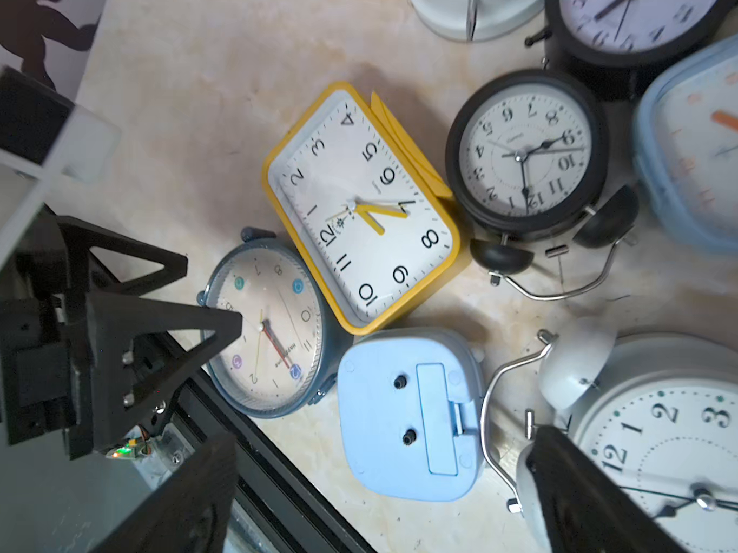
The surface at (x=694, y=111) vs the surface at (x=294, y=72): is the first one farther from the camera? Yes or no?

no

How far is the surface at (x=585, y=25) from me, looking through this camera, in meters?

roughly 0.184 m

Find the distance between the surface at (x=195, y=168) and the camera. [meters]

roughly 0.371 m

Guess how far the surface at (x=587, y=498) is from the lens. [meters]

roughly 0.073 m

Of the surface at (x=149, y=32) and the surface at (x=277, y=41), which lies nearer to the camera?

the surface at (x=277, y=41)

Estimate the real-world distance between the surface at (x=585, y=25) and the surface at (x=294, y=72). [meters]

roughly 0.231 m

Now find how far the surface at (x=195, y=168) is from the surface at (x=694, y=111). [meters]

roughly 0.395 m

how far away is the surface at (x=149, y=32) from the surface at (x=587, y=498)
[meters]

roughly 0.541 m

